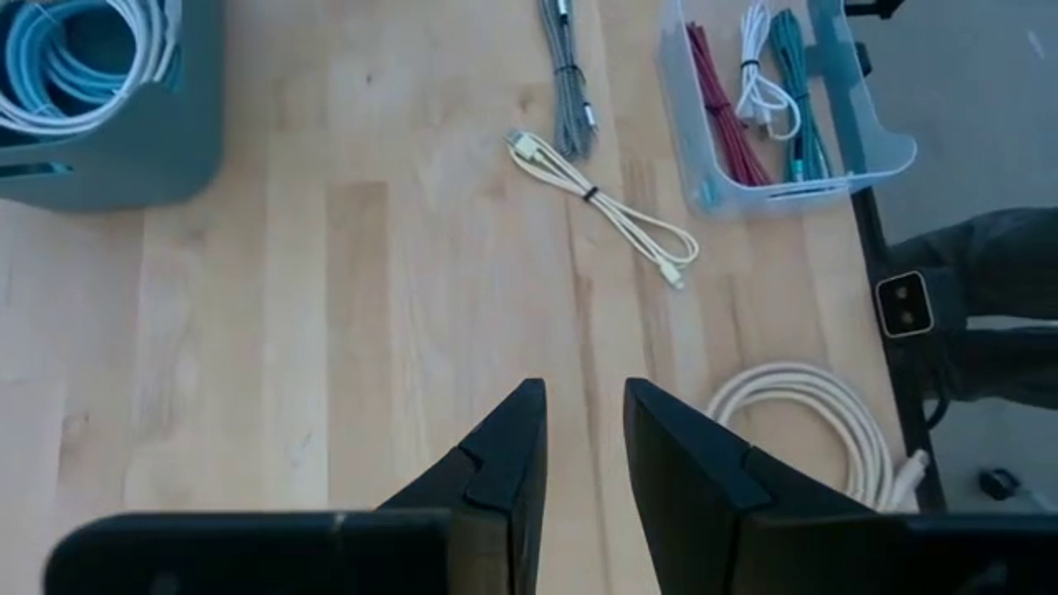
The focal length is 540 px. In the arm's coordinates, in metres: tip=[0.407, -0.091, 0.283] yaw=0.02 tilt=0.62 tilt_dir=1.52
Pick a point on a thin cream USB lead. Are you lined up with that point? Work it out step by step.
Thin cream USB lead: pixel (534, 156)
Spot straight below the gripper: (530, 437)
Gap right in the image ≈ 0.003 m
Gap up in the image ≈ 0.219 m
Image right, in the arm's axes = (cos(yaw), sin(yaw)) = (cos(0.02), sin(0.02)) = (1.000, 0.020)
Image up, in the arm's axes = (-sin(yaw), cos(yaw)) = (-0.020, 1.000)
Move = gap right × image right + gap up × image up = 0.003 × (1.000, 0.020) + 0.219 × (-0.020, 1.000) = (-0.001, 0.219) m
Goal = tip + move = (0.407, -0.091) + (-0.001, 0.219) = (0.406, 0.128) m
Distance to move = √((-0.001)² + 0.219²) = 0.219 m
Lined up (within 0.02 m)? 0.219 ≥ 0.02, so no
